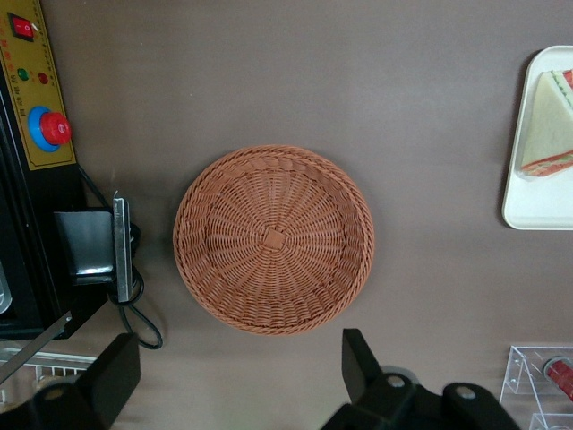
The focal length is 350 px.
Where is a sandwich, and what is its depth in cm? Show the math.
Pixel: (548, 124)
Edges: (546, 72), (546, 176)
Size in the image = 176 − 72 = 104 px
Real size ≈ 14.7 cm
Distance = focal length × real size ÷ size in the image = 350 × 14.7 ÷ 104 = 49.5 cm
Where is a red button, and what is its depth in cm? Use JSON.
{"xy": [56, 129], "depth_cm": 44.7}
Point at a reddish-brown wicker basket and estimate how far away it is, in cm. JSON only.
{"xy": [273, 239], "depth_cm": 54.4}
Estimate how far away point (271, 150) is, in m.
0.47
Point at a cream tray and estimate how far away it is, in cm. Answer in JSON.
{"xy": [536, 209], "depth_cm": 54.1}
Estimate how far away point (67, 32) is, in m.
0.48
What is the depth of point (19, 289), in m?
0.44
